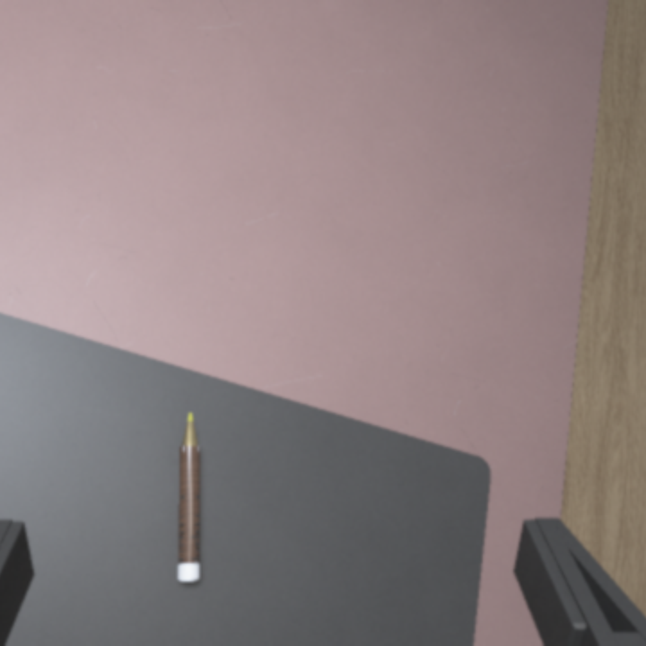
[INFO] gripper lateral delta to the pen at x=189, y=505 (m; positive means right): -0.047
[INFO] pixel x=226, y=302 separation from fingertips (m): 0.298
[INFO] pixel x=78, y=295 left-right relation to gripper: left
